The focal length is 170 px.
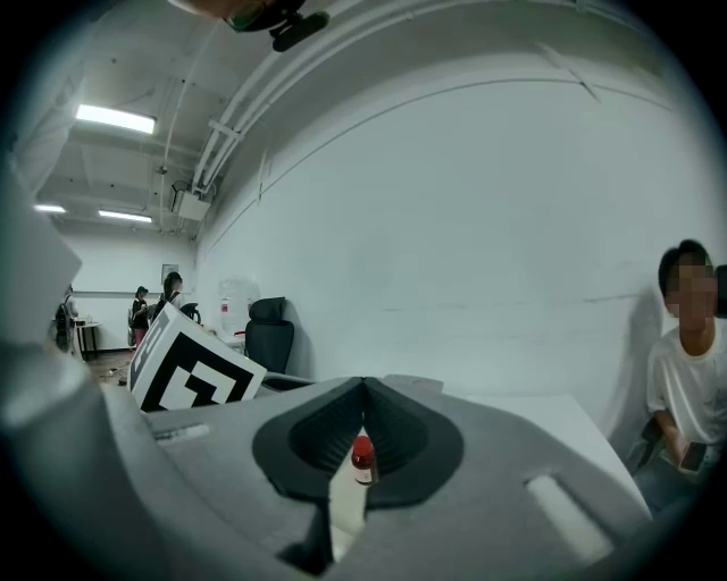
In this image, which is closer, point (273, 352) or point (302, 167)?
point (273, 352)

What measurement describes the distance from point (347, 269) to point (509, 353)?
2.388 ft

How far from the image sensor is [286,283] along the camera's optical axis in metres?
1.039

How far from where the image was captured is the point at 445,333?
568mm

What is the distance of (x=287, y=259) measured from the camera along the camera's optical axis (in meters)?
1.039

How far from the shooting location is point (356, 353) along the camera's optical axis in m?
0.762

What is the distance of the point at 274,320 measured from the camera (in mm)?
947

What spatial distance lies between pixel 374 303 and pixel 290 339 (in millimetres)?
518

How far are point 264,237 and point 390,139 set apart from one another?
3.724 feet

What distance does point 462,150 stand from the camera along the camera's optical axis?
1.705 ft

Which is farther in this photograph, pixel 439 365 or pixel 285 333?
pixel 285 333

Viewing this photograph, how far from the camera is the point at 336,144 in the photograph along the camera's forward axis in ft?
2.832

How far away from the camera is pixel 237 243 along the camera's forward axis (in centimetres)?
155.7

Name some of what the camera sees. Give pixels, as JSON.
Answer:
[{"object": "bottle", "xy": [364, 460]}]

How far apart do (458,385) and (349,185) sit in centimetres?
101.7

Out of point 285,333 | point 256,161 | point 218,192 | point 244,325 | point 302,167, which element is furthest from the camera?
point 218,192

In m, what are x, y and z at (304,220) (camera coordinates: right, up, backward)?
(-0.364, 0.424, -0.964)

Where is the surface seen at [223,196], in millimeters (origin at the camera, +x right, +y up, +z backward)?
(-2398, 1587, -2188)
